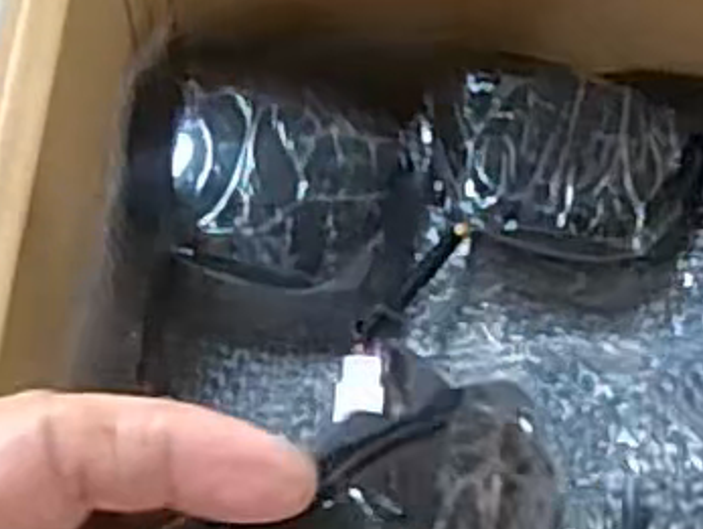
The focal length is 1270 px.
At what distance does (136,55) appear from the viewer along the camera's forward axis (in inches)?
23.37

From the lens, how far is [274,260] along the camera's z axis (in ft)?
1.829

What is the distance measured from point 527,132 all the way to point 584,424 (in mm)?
132

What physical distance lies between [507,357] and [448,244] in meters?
0.060

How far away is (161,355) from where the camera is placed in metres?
0.564

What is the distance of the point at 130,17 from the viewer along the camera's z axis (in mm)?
580

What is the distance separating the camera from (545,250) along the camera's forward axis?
0.567 m

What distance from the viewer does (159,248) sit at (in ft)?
1.864

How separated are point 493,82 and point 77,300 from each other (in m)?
0.215

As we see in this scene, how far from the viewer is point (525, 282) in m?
0.604

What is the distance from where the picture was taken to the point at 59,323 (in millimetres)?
492

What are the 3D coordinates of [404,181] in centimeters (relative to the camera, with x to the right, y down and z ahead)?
(2.4, -3.9, 59.7)

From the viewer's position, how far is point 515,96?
0.588 metres

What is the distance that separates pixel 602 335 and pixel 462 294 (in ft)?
0.221

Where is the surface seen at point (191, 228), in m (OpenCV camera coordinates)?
(-0.072, -0.016, 0.569)

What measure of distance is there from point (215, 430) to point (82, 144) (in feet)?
1.042

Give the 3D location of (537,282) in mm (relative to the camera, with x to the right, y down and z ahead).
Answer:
(87, 9, 602)

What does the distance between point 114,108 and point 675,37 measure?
28.1cm
